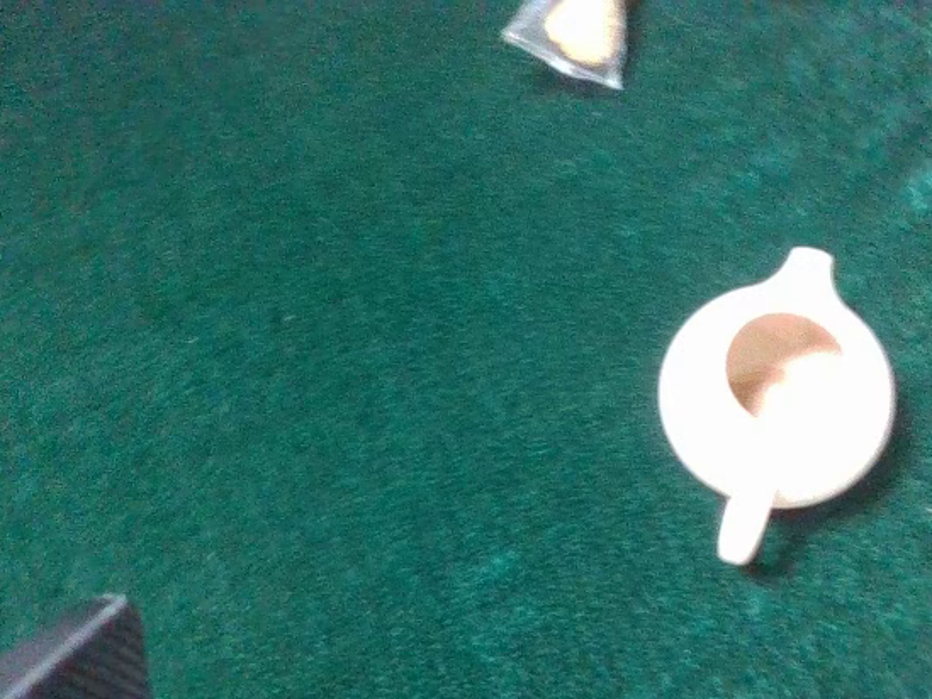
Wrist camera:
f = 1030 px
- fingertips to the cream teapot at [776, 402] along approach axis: 29.8 centimeters
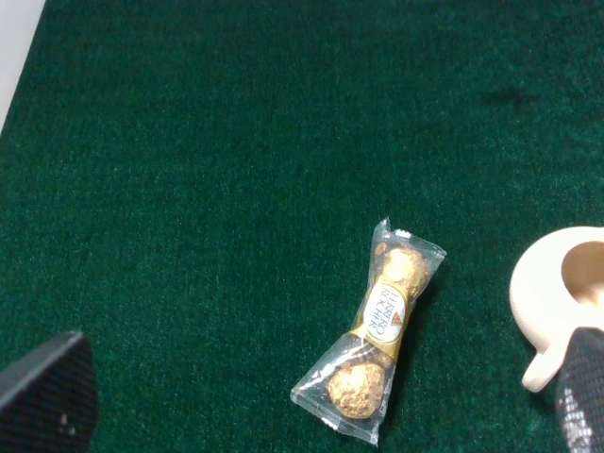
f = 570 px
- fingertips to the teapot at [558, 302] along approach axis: 18.1 centimeters
